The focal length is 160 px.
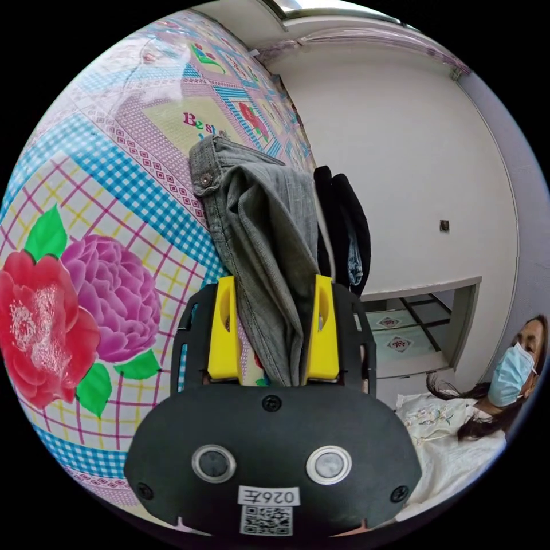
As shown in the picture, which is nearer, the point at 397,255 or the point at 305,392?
the point at 305,392

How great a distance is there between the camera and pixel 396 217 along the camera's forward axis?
811mm

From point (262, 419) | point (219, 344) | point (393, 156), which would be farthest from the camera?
point (393, 156)

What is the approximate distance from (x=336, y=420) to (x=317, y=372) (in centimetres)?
2.5

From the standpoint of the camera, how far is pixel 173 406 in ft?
0.135

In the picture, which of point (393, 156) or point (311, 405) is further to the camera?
point (393, 156)

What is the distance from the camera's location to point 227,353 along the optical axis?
2.80 inches

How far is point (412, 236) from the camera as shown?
800mm

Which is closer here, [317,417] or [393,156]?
[317,417]

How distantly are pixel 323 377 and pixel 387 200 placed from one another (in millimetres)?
1137

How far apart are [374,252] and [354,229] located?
1.778 ft

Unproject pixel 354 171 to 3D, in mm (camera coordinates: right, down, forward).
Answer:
(492, -708, 827)

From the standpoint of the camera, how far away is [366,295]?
3.234ft

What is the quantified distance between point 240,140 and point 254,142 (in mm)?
67

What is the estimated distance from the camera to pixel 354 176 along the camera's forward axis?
840 mm

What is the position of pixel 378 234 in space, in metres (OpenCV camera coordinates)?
(0.643, -0.301, 0.890)

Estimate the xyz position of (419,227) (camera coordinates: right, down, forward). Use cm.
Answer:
(90.6, -34.5, 76.1)

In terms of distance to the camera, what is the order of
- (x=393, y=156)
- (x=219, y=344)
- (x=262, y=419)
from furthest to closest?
(x=393, y=156) > (x=219, y=344) > (x=262, y=419)

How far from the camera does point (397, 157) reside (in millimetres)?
666

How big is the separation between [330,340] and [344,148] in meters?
1.224

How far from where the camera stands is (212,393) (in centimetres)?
4.8

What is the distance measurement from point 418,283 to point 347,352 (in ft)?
4.000

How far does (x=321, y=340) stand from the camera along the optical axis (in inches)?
3.01
